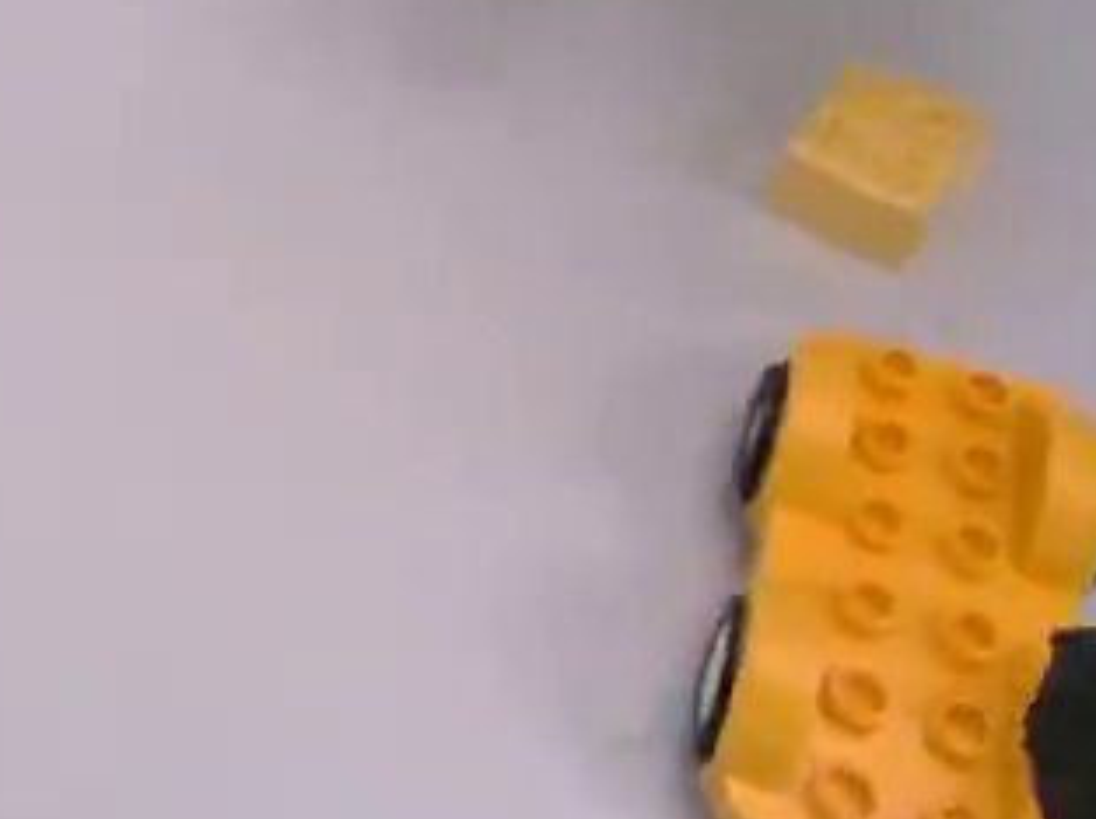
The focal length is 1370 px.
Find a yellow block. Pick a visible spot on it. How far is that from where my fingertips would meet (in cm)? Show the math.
Where the fingertips would meet: at (376, 712), depth ≈ 9.5 cm
Yellow block: at (877, 162), depth ≈ 28.9 cm
Ahead = object depth - fingertip depth = 28.9 - 9.5 = 19.4 cm
Right of the fingertips ≈ 10.7 cm
Down from the fingertips ≈ -4.6 cm
Total distance = sqrt(ahead^2 + right^2 + down^2) = sqrt(19.4^2 + 10.7^2 + (-4.6)^2) = 22.6 cm
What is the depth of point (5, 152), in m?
0.315
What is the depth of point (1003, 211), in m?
0.305
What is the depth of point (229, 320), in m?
0.285
